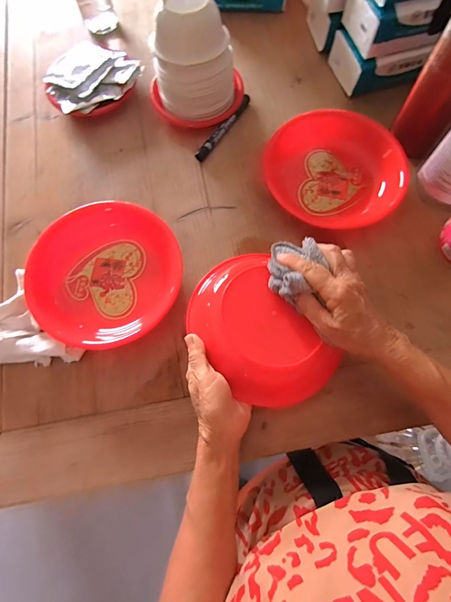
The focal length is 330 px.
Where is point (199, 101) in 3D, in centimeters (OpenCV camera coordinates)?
(-3.9, -29.8, 49.7)

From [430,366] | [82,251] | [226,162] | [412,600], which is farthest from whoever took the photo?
[226,162]

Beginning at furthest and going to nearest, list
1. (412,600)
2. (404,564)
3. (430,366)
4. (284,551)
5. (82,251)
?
(82,251) → (430,366) → (284,551) → (404,564) → (412,600)

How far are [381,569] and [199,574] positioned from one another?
6.03 inches

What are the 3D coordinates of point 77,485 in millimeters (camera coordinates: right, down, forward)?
(-167, 207, 374)

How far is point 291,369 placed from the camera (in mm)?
359

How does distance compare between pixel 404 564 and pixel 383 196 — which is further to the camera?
pixel 383 196

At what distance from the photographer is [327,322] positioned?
34.1cm

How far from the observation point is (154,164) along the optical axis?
0.499 meters

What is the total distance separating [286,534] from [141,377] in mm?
224

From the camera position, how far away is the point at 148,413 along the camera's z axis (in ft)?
1.313

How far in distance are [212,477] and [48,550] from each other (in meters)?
1.179

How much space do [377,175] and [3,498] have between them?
62.2 cm

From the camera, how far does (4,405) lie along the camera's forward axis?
1.337 ft

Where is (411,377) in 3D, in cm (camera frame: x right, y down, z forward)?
(17.7, 7.3, 31.6)

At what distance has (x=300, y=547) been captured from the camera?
0.276 meters

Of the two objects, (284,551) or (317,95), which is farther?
(317,95)

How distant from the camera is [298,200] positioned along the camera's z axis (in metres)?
0.471

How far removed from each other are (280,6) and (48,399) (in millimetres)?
724

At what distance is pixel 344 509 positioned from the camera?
0.981 feet

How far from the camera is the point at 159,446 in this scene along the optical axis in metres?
0.385

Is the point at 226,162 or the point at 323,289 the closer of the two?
the point at 323,289

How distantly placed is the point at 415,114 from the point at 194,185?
31.4 centimetres
